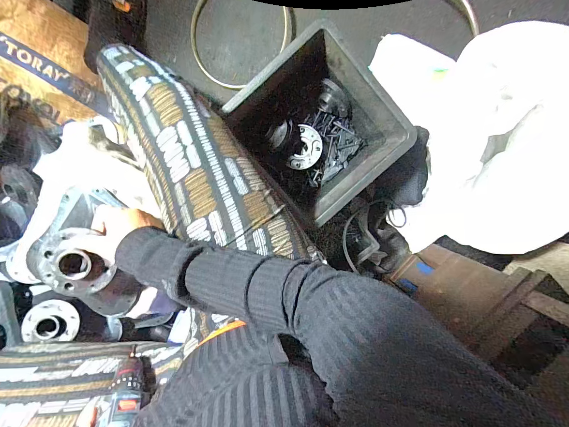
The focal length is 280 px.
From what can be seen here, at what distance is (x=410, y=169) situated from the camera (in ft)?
2.051

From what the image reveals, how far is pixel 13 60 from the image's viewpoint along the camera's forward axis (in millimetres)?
643

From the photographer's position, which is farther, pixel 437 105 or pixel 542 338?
pixel 437 105

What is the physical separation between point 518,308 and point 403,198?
0.960ft

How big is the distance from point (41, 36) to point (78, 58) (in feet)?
0.267

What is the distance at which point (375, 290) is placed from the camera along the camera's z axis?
0.823 ft

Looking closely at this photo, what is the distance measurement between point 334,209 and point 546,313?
1.138ft

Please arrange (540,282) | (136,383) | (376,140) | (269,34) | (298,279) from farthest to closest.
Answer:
(269,34)
(376,140)
(540,282)
(136,383)
(298,279)

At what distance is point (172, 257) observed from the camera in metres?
0.339

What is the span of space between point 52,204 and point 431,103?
31.04 inches

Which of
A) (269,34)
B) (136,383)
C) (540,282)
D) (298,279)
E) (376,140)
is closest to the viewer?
(298,279)

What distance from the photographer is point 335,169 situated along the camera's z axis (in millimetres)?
638

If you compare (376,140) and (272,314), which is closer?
(272,314)

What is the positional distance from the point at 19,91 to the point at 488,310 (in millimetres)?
1096

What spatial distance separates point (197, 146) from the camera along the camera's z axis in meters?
0.348

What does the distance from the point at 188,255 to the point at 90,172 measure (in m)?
0.267

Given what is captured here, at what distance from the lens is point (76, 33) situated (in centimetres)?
64.9

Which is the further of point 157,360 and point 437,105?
point 437,105

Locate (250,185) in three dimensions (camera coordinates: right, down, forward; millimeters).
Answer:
(-45, -37, 375)

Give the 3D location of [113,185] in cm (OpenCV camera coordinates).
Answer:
(-28.6, -4.7, 46.8)

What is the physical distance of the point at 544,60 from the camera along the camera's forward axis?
0.474m

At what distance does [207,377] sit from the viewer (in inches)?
10.81

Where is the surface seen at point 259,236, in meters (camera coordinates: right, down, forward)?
(-0.033, 0.030, 0.368)
